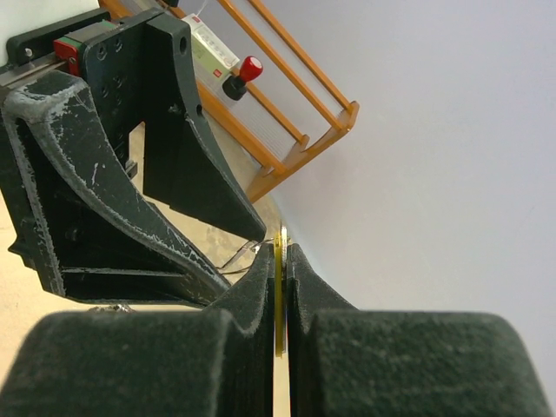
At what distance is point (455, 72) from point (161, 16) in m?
0.574

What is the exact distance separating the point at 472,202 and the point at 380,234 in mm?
186

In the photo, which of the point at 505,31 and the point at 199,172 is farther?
the point at 505,31

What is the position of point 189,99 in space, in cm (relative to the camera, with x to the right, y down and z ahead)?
(-4.5, -5.5, 16.5)

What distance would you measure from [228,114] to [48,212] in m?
0.502

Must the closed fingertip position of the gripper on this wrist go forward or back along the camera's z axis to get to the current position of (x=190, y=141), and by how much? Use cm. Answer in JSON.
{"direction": "forward", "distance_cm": 2.1}

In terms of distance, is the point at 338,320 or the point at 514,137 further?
the point at 514,137

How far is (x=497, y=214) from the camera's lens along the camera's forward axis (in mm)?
584

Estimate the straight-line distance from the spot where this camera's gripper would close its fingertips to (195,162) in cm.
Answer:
6.8

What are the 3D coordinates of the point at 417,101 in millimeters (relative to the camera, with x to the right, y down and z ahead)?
(244, -205, 620)

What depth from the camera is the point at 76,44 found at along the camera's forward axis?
0.373 feet

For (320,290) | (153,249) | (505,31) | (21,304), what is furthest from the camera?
(505,31)

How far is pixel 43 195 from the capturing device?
0.111 metres

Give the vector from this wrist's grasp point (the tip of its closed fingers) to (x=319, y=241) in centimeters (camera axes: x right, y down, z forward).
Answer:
(8.4, 5.2, 65.3)

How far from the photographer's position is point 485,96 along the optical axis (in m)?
0.561

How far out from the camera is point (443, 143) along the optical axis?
611mm

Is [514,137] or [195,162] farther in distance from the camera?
[514,137]

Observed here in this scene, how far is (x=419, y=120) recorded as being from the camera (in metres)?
0.626

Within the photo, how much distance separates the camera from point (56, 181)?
113mm

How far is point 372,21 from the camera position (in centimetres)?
63.4

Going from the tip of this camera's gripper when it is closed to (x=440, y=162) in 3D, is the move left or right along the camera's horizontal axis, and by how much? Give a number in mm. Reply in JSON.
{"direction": "right", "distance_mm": 286}

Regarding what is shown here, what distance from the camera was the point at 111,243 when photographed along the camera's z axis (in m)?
0.146

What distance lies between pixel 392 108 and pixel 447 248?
0.286m

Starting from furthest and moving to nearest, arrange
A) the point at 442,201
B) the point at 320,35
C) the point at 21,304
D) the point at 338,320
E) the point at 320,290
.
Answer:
the point at 320,35, the point at 442,201, the point at 21,304, the point at 320,290, the point at 338,320

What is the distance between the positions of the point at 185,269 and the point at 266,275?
6.0 cm

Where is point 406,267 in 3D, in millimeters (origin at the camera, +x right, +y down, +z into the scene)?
(250, 111, 696)

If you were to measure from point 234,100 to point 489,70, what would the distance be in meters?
0.433
